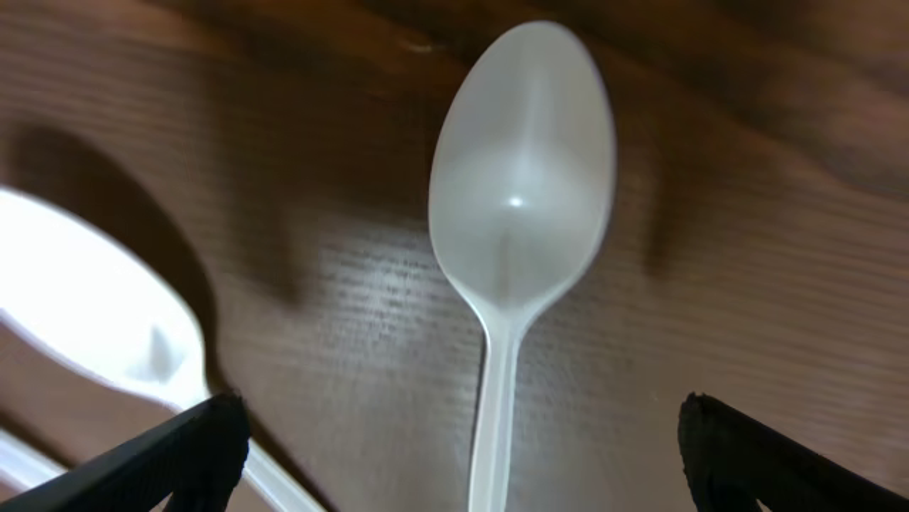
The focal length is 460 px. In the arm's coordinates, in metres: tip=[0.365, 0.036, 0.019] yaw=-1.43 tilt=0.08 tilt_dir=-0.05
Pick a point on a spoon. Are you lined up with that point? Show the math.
Spoon: at (90, 305)
Spot straight below the gripper: (453, 343)
Error right in the image: about -0.087 m
Error up in the image: about 0.014 m
Image right, in the arm's axes = (cos(yaw), sin(yaw)) = (cos(-1.43), sin(-1.43)) = (0.140, -0.990)
Image up, in the arm's axes = (-sin(yaw), cos(yaw)) = (0.990, 0.140)
Move = error right * image right + error up * image up = -0.087 * (0.140, -0.990) + 0.014 * (0.990, 0.140) = (0.002, 0.088) m
Target = tip + move = (0.365, 0.036) + (0.002, 0.088) = (0.367, 0.124) m
Distance to move = sqrt(0.002^2 + 0.088^2) = 0.088 m
Lined up (within 0.02 m)? 0.088 >= 0.02, so no
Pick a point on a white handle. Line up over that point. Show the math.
White handle: at (266, 475)
Spot straight below the gripper: (453, 343)
Error right in the image: about -0.057 m
Error up in the image: about -0.050 m
Image right, in the arm's axes = (cos(yaw), sin(yaw)) = (cos(-1.43), sin(-1.43)) = (0.140, -0.990)
Image up, in the arm's axes = (-sin(yaw), cos(yaw)) = (0.990, 0.140)
Move = error right * image right + error up * image up = -0.057 * (0.140, -0.990) + (-0.050) * (0.990, 0.140) = (-0.057, 0.049) m
Target = tip + move = (0.365, 0.036) + (-0.057, 0.049) = (0.308, 0.085) m
Distance to move = sqrt((-0.057)^2 + 0.049^2) = 0.075 m
Lined up already (within 0.02 m)? 0.075 >= 0.02, so no
